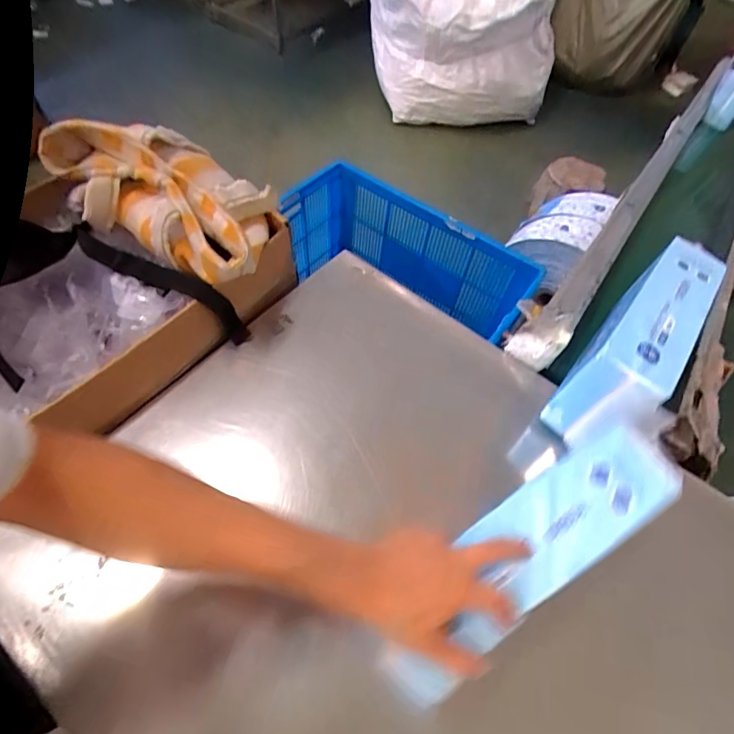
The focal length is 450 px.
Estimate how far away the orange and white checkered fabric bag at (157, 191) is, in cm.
67.0
